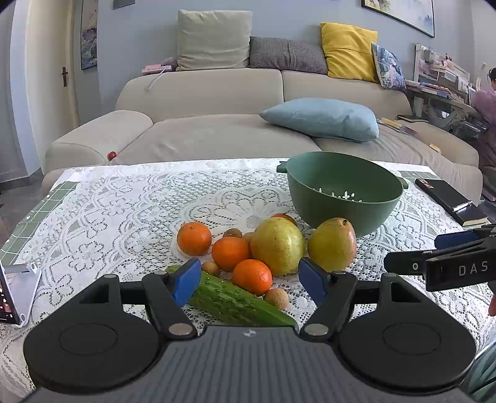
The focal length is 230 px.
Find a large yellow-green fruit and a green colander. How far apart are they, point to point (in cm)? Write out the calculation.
Large yellow-green fruit: at (278, 242), depth ≈ 24.6 cm
Green colander: at (329, 185), depth ≈ 44.1 cm
Offset across the image ≈ 15.2 cm
Depth offset = 44.1 - 24.6 = 19.5 cm
Distance = √(offset across the image² + depth offset²) = √(15.2² + 19.5²) = 24.7 cm
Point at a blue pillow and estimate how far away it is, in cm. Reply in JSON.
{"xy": [314, 116], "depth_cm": 77.0}
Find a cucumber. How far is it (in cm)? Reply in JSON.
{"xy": [233, 305], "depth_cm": 20.0}
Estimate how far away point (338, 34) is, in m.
1.09
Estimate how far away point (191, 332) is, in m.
0.06
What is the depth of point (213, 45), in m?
1.09
